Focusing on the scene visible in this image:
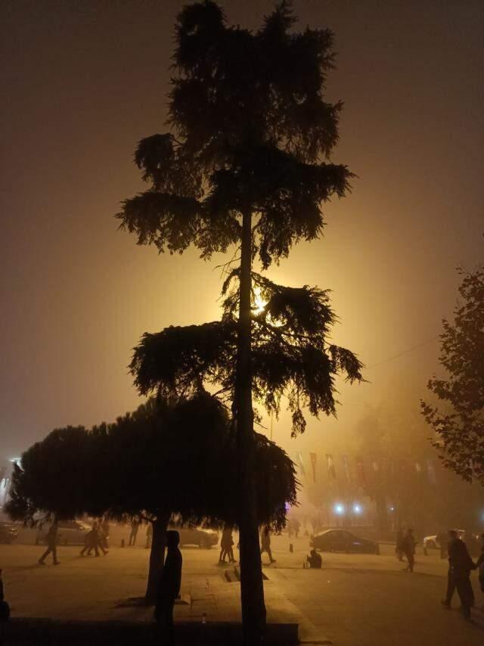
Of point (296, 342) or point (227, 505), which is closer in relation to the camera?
point (296, 342)

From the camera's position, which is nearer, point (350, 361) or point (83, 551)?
point (350, 361)

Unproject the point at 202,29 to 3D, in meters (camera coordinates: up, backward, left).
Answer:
(6.35, -9.84, 0.86)

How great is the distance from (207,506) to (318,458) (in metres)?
69.6

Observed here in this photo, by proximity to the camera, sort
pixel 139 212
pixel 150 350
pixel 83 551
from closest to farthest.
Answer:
pixel 150 350 → pixel 139 212 → pixel 83 551

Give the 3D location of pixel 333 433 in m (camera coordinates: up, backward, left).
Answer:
(-17.59, -72.50, -14.56)

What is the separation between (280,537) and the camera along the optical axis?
50094 millimetres

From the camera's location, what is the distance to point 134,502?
33.1 feet

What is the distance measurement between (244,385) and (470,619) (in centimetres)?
762

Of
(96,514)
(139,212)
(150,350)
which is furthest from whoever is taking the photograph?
(96,514)

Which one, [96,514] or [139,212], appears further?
[96,514]

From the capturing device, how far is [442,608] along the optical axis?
11125 millimetres

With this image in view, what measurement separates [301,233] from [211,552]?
974 inches

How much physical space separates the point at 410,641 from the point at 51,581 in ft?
36.5

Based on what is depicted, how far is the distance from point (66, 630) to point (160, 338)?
5.34m

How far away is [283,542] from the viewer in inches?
1630

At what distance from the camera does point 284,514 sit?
957cm

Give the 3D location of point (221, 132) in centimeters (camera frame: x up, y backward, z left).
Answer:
(408, -973, 45)

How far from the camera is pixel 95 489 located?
1027 cm

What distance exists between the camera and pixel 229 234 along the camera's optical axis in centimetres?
969

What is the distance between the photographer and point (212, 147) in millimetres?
9758

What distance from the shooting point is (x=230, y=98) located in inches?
378

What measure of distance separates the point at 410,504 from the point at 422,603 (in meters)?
37.1
